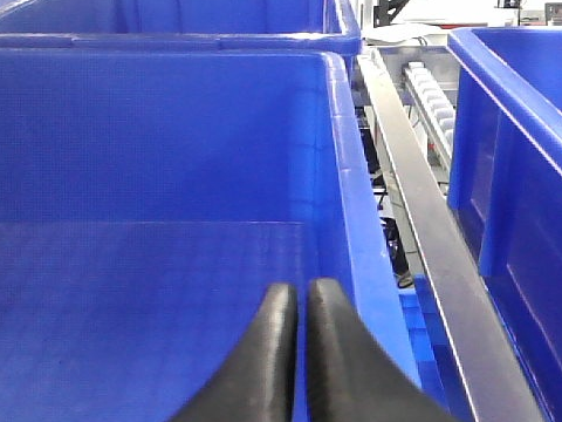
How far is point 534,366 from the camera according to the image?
1.174 feet

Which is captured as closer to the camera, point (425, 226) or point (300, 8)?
point (425, 226)

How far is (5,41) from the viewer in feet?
1.505

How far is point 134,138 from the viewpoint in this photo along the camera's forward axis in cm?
48.6

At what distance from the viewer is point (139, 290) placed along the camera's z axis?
1.457 feet

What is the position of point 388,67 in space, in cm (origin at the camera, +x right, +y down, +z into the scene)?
(18.9, -25.3, 100.0)

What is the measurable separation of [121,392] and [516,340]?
25.4 centimetres

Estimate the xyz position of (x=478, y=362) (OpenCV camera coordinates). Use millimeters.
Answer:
(119, 92, 353)

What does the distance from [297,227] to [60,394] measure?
0.229 m

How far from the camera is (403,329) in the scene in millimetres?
180

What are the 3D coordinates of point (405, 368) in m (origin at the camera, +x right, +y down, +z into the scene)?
(0.035, 0.045, 0.166)

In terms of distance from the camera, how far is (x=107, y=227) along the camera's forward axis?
1.703 feet

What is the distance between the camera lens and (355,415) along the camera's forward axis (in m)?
0.074

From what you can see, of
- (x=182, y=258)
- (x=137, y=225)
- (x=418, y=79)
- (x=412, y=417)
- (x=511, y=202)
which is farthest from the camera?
(x=418, y=79)

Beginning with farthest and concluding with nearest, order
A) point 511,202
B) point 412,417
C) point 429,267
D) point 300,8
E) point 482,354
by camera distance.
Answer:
1. point 300,8
2. point 429,267
3. point 511,202
4. point 482,354
5. point 412,417

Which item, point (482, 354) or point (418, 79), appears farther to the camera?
point (418, 79)

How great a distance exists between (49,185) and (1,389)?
19.8 cm

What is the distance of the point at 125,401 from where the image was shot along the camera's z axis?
1.154ft

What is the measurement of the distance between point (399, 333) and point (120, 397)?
0.757 feet

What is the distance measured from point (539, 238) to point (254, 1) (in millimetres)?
614

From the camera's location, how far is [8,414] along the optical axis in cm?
34.7

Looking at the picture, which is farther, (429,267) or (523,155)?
(429,267)

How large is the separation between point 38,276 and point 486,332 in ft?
1.098
